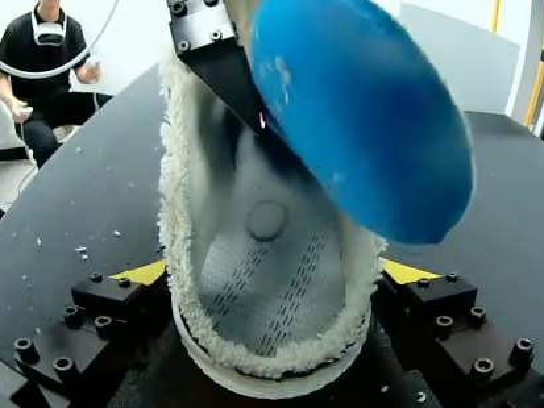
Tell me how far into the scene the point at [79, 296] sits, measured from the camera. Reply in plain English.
I'd estimate 2.8 inches.
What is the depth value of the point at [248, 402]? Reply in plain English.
It's about 3.3 inches away.
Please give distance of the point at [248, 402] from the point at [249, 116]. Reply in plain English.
Close to 4.1 inches.
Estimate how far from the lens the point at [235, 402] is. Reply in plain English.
3.3 inches.
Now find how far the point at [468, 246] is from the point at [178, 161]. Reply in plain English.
6.6 inches or so.
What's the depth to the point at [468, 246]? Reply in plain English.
Its depth is about 5.6 inches.
